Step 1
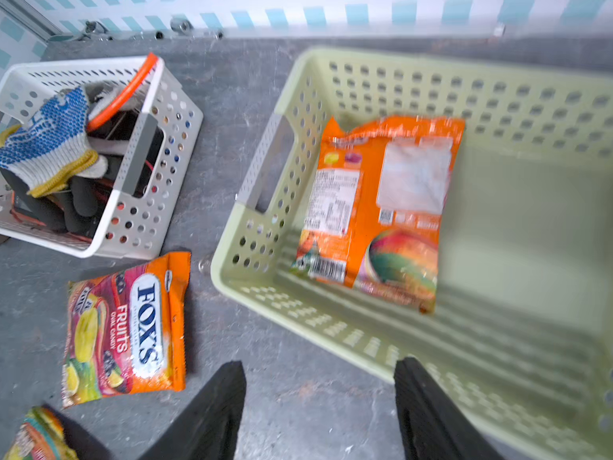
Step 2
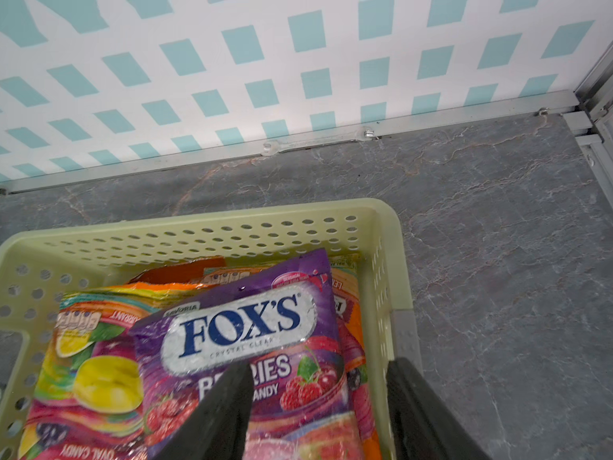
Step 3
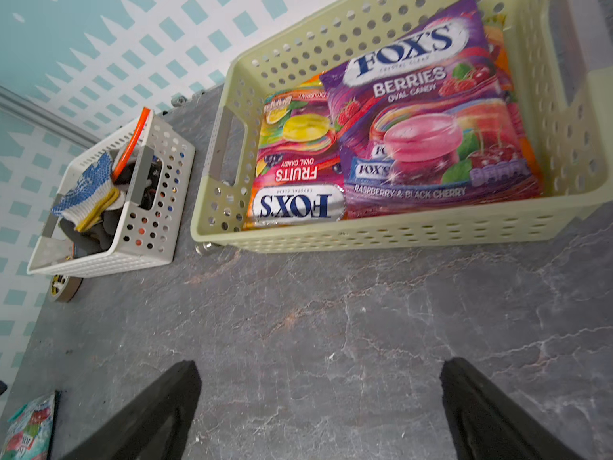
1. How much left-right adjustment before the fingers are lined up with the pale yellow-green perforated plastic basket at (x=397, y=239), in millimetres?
right by 60
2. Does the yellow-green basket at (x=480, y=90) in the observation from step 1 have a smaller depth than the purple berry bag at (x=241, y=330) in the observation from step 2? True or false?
false
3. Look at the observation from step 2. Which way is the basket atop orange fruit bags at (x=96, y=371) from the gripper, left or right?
left
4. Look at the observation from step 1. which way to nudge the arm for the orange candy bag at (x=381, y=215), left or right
right
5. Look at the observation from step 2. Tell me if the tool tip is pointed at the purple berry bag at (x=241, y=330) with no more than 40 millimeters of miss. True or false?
false
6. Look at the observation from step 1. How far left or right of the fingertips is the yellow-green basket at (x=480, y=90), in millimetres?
right by 124
